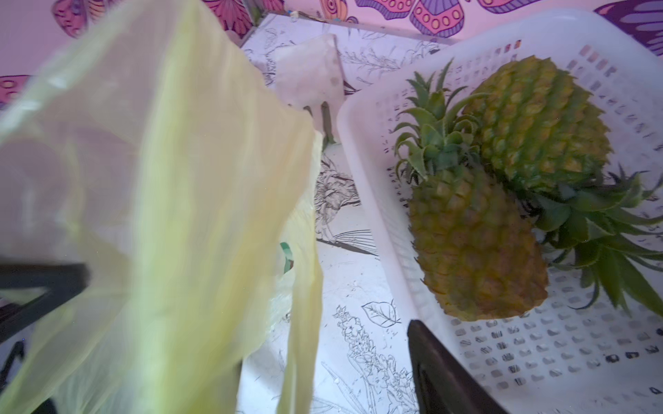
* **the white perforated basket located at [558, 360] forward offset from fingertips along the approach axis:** 7.4 cm
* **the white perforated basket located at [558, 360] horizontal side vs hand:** right
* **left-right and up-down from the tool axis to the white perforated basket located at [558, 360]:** 21.8 cm to the right and 13.4 cm down
